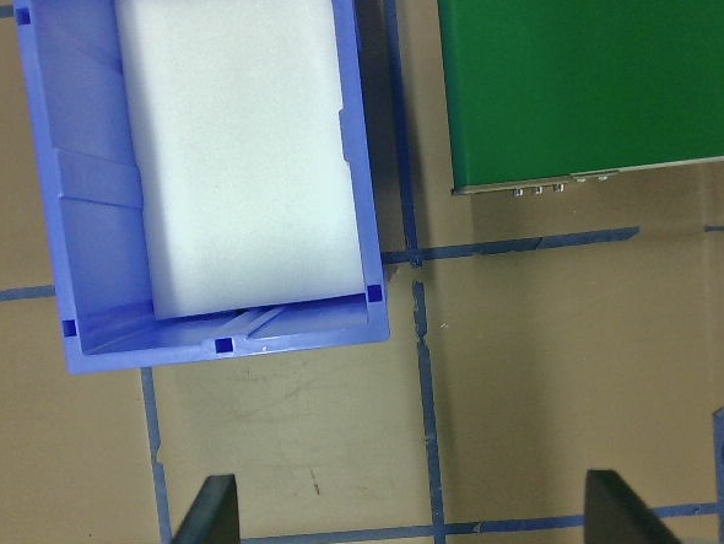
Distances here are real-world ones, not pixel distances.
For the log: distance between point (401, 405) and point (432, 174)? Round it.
20 cm
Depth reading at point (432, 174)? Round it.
47 cm
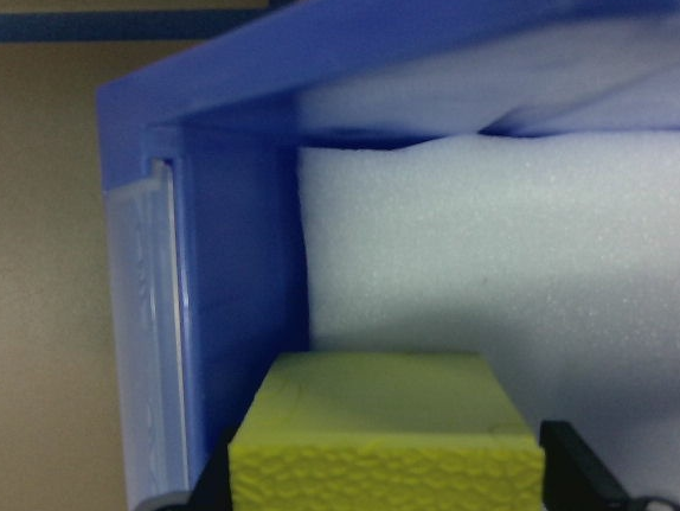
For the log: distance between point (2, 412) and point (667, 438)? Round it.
23 cm
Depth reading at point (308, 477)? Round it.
11 cm
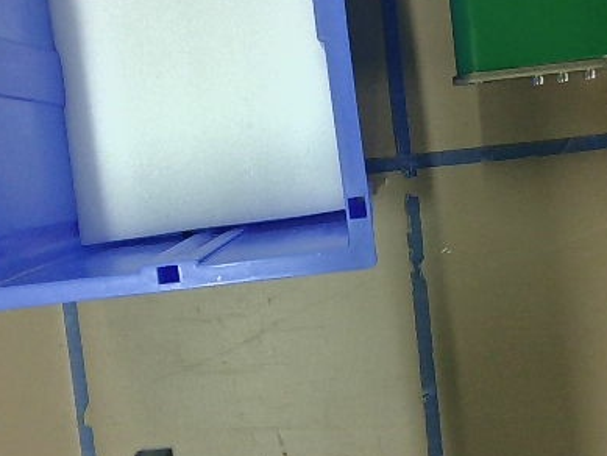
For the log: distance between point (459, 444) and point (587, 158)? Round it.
21 cm
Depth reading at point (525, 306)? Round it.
48 cm
